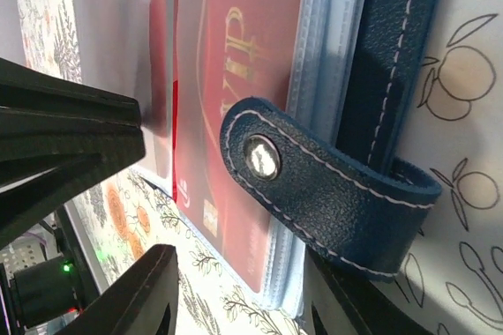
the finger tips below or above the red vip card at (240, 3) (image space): below
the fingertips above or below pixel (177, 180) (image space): below
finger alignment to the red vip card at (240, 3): left by 2 millimeters and up by 60 millimeters
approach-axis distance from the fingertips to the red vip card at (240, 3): 21 millimeters
